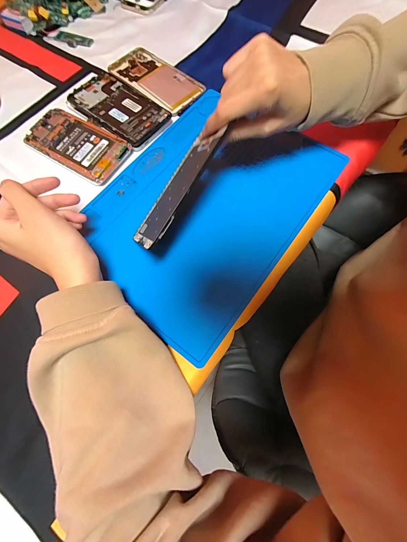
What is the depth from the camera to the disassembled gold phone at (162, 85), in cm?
37.3
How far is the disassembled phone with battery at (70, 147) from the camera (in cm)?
32.6
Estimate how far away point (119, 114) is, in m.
0.338
